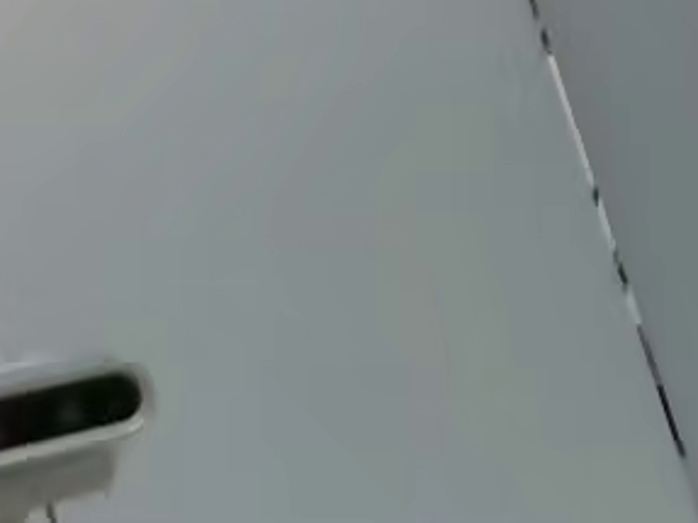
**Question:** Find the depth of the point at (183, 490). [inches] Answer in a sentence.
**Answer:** The camera is 35.6 inches from the point at (183, 490).

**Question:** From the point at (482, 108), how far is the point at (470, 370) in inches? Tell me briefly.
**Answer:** About 6.8 inches apart.

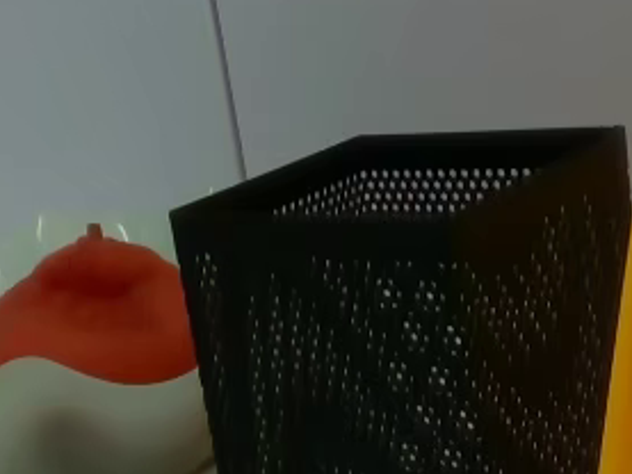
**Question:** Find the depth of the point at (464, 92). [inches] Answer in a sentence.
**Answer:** The camera is 21.5 inches from the point at (464, 92).

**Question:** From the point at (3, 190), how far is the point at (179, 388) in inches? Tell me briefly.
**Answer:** About 15.1 inches apart.

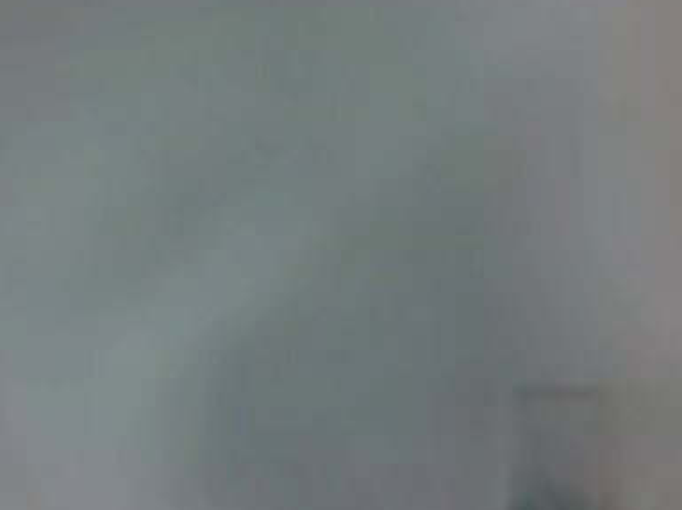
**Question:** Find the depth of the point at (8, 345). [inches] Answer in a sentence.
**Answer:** The camera is 7.9 inches from the point at (8, 345).

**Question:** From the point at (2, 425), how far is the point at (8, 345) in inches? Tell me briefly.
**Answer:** About 0.6 inches apart.

